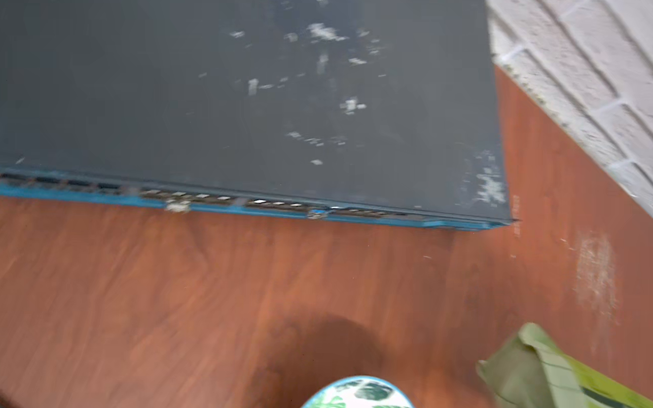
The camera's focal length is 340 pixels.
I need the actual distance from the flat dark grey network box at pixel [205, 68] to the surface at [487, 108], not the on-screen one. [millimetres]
289 millimeters

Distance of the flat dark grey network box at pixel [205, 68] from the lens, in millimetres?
240 millimeters

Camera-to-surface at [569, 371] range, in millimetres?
212 millimeters

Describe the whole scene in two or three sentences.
A flat, dark grey box with a blue front edge and scuffed top lies on a reddish-brown wood-look surface beside a white brick wall. Part of a round item with a green leafy pattern shows at the bottom, and an olive-green fabric item is in the lower right corner. The image is somewhat blurry.

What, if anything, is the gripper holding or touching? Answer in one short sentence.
The gripper isn't visibly holding or touching anything.

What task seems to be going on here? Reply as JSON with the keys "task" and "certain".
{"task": "unclear; the camera is viewing objects on a surface", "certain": false}

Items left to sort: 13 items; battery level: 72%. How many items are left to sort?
13 items

